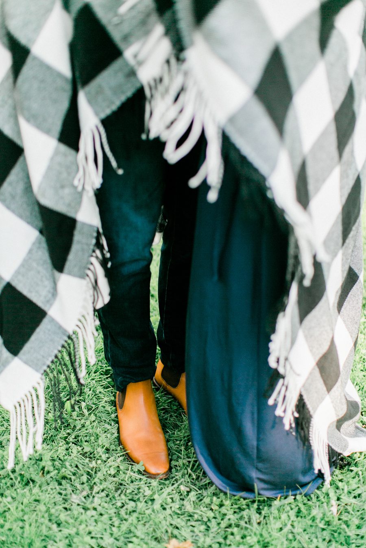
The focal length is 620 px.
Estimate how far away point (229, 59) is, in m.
1.00
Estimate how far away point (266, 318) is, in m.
1.28
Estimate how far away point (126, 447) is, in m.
1.62
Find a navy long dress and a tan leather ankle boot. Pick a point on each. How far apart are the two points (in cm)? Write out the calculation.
Navy long dress: pixel (238, 343), depth ≈ 133.8 cm
Tan leather ankle boot: pixel (142, 428), depth ≈ 162.5 cm
Gap in the image plane ≈ 34.1 cm
Depth gap = 162.5 − 133.8 = 28.7 cm
Straight-line distance = √(gap in the image plane² + depth gap²) = √(34.1² + 28.7²) = 44.6 cm
